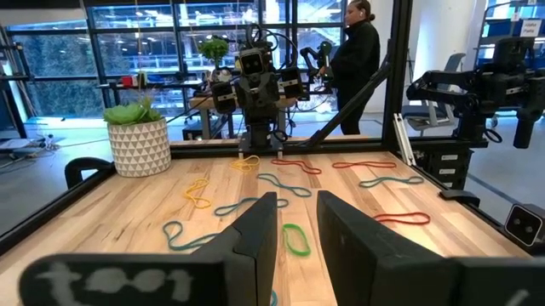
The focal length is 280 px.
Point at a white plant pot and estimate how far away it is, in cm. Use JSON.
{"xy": [139, 140], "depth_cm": 62.9}
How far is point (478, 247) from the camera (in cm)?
37.4
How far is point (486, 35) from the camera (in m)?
3.51
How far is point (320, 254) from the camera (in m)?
0.37
